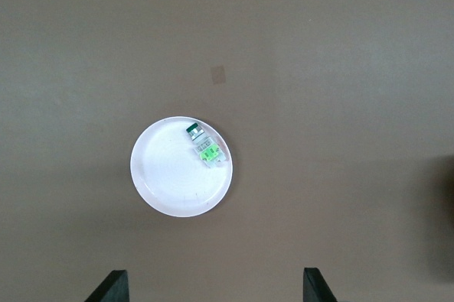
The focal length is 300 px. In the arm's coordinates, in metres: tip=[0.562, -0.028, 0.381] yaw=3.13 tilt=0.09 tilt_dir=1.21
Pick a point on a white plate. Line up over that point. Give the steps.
White plate: at (174, 180)
Going straight down, the gripper lands at: (237, 159)
Gap right in the picture ~ -0.121 m
Gap up in the picture ~ -0.039 m
Picture right, in the arm's axes = (cos(yaw), sin(yaw)) = (cos(3.13), sin(3.13)) = (-1.000, 0.012)
Picture up, in the arm's axes = (-sin(yaw), cos(yaw)) = (-0.012, -1.000)
Move = gap right * picture right + gap up * picture up = -0.121 * (-1.000, 0.012) + (-0.039) * (-0.012, -1.000) = (0.121, 0.038) m
New position = tip + move = (0.562, -0.028) + (0.121, 0.038) = (0.683, 0.010) m
Distance to move = sqrt(0.121**2 + 0.038**2) = 0.127 m
Lined up already (within 0.02 m)? 0.127 >= 0.02, so no
